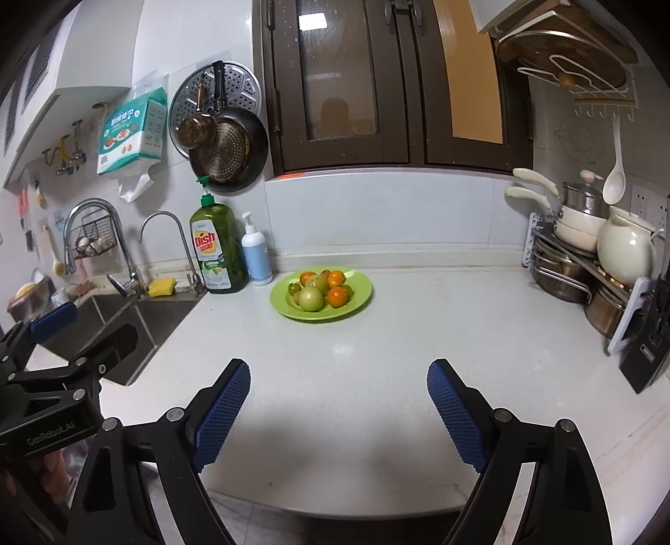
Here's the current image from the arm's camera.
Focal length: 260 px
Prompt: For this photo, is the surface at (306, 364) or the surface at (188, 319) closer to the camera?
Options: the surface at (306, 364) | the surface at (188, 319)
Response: the surface at (306, 364)

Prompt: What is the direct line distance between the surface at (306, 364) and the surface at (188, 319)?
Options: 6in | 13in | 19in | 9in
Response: 13in

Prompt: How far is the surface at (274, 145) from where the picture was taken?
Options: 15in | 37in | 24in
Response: 24in

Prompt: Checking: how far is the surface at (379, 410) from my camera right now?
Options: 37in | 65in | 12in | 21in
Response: 12in

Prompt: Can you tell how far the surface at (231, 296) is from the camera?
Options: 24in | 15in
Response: 24in

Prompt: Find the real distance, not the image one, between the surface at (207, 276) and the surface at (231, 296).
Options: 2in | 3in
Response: 3in

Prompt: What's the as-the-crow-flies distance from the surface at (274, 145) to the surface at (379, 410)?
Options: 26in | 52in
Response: 26in

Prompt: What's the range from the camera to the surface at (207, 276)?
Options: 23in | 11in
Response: 23in

